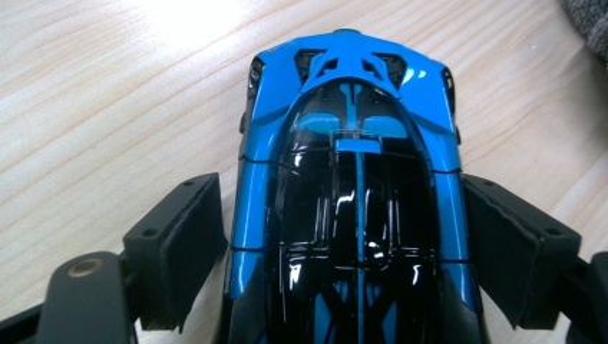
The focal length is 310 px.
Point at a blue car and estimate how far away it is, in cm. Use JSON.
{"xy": [349, 267], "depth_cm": 6.8}
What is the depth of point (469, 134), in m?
0.122
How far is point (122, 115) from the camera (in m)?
0.120
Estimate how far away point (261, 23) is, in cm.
14.1
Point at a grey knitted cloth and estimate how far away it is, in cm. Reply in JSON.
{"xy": [584, 17], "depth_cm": 14.0}
